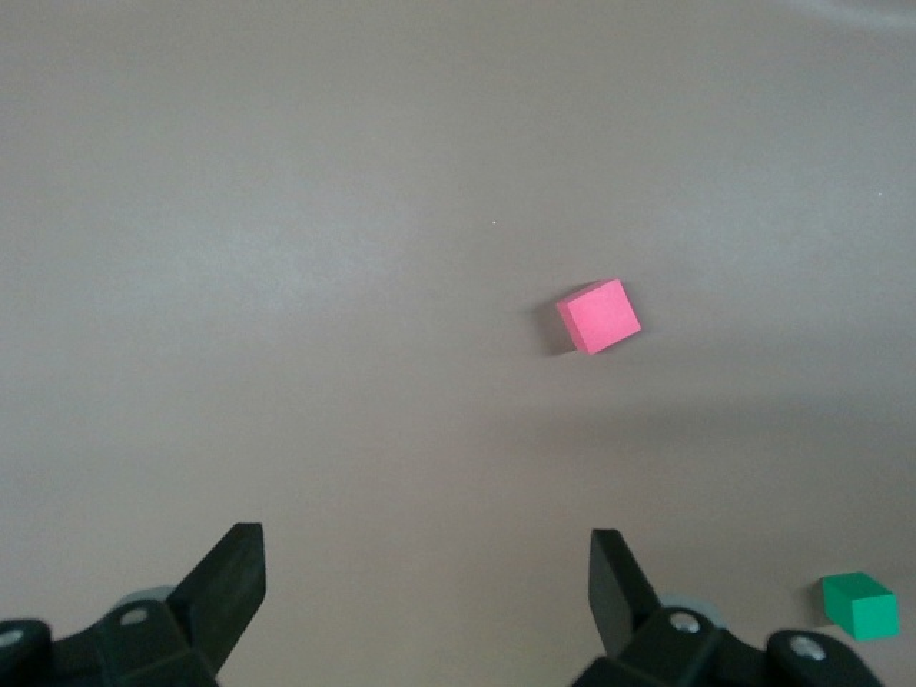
lateral and vertical fingertip move to the pink cube - 15.1 cm to the right and 6.0 cm up
the pink cube along-axis distance ahead of gripper - 41.1 cm
